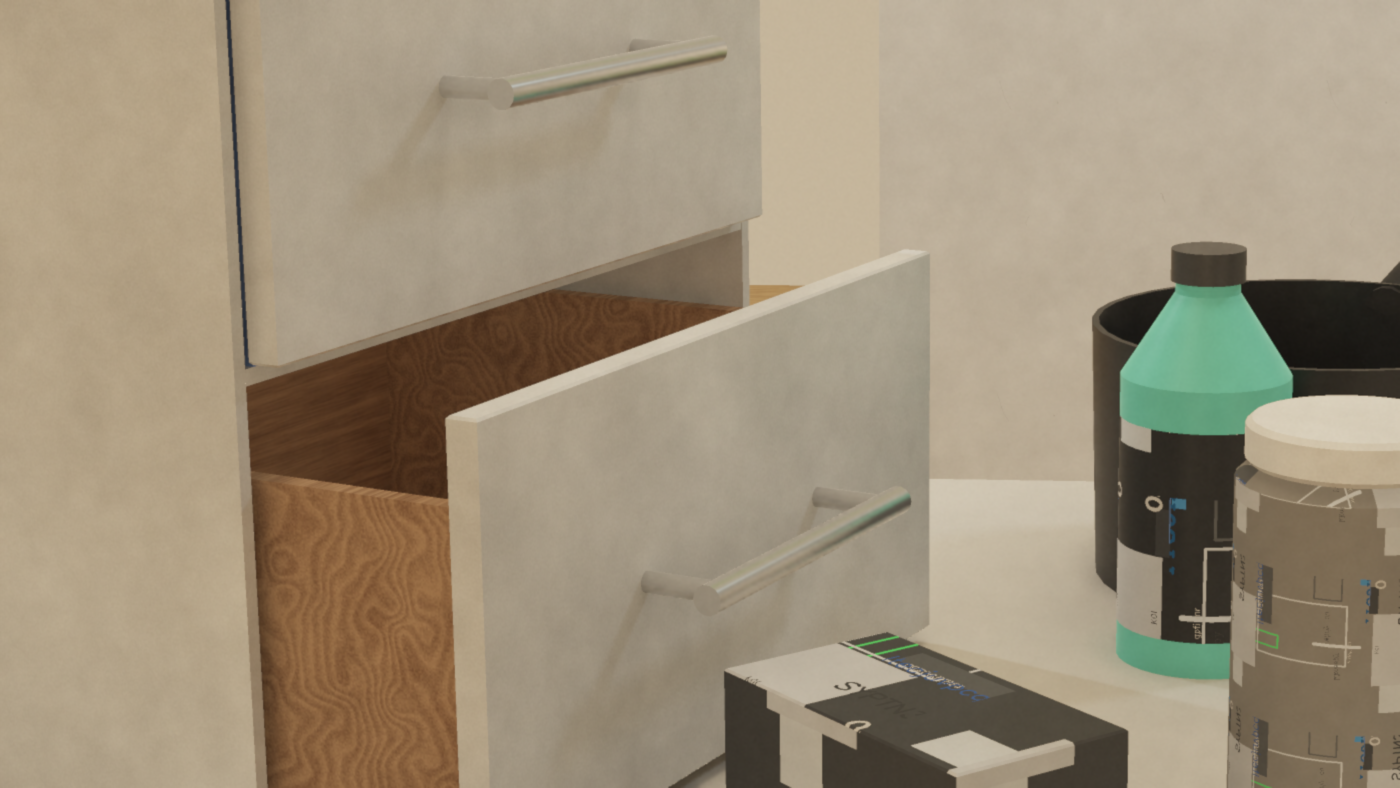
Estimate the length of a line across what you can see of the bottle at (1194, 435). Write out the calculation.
Actual size ≈ 17.7 cm
Edge pixels: (1142, 669), (1238, 244)
Size in the image = sqrt((1238 - 1142)^2 + (669 - 244)^2) = 436 px
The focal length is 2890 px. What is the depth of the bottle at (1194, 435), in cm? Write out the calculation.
Distance = focal length * actual size / size in the image = 2890 * 17.7 / 436 = 117.3 cm
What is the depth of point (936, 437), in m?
2.582
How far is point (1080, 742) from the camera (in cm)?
90.6
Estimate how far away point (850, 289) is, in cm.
112.0
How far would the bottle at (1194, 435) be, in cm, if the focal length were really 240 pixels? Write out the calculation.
Distance = focal length * actual size / size in the image = 240 * 17.7 / 436 = 9.7 cm
